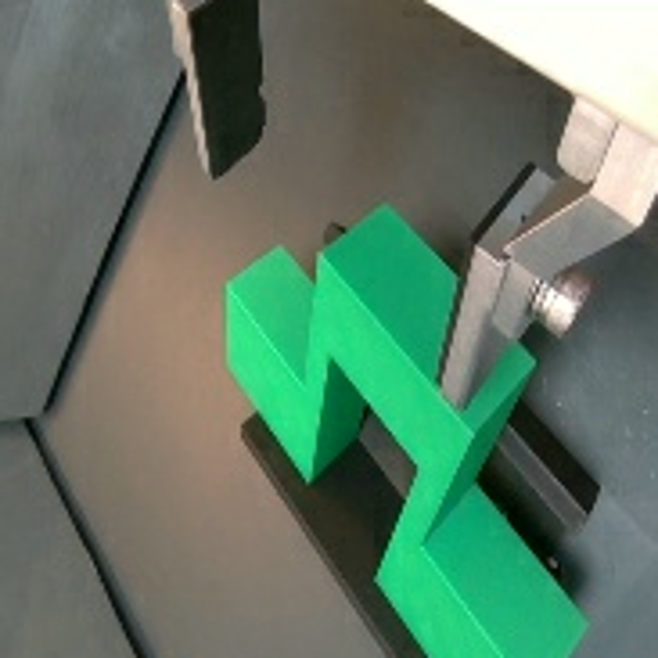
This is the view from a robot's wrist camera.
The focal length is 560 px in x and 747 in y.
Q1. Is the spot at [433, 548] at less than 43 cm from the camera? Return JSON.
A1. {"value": true}

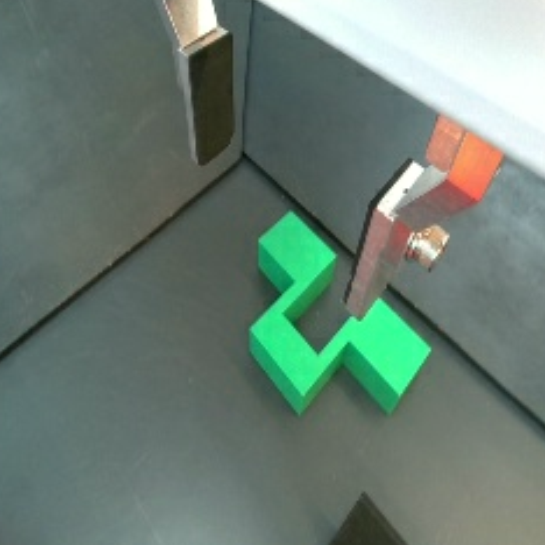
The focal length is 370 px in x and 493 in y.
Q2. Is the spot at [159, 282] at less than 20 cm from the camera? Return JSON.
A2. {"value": false}

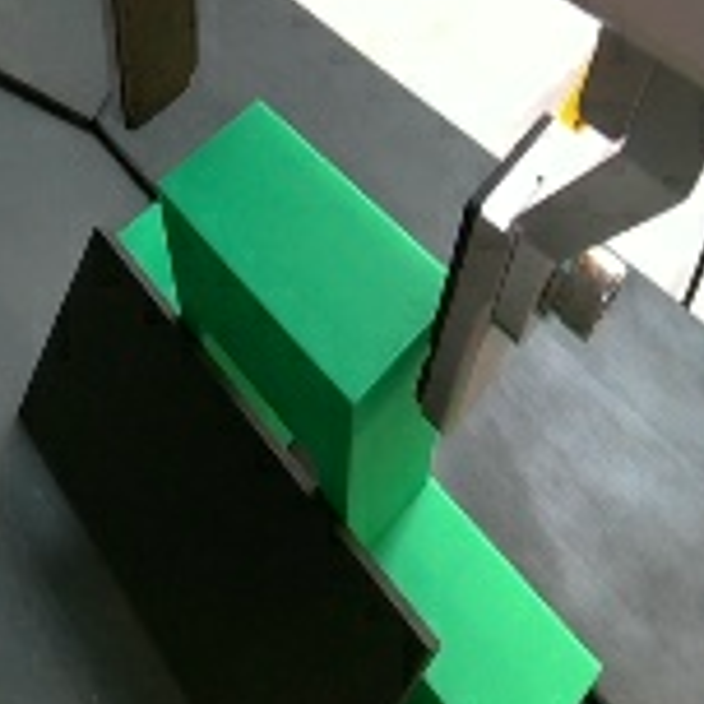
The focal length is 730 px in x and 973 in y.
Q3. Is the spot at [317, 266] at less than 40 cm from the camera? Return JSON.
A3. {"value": true}

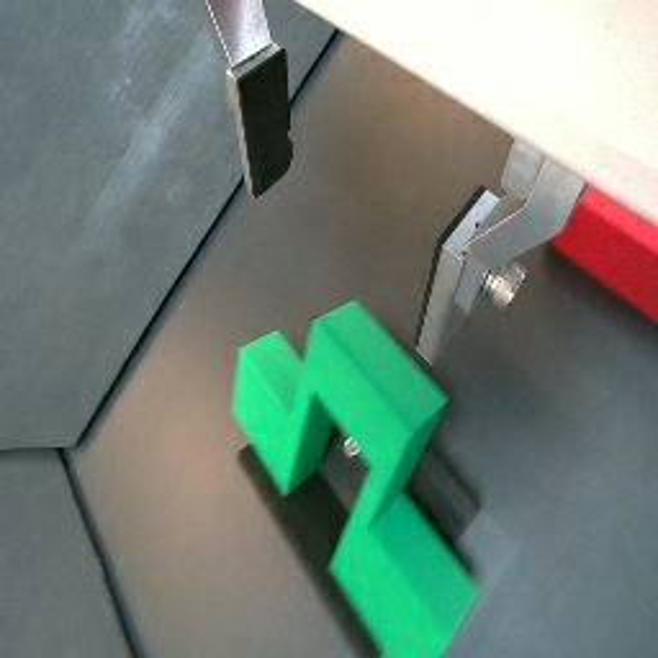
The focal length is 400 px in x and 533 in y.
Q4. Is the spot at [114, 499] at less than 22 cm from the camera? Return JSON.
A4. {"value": false}

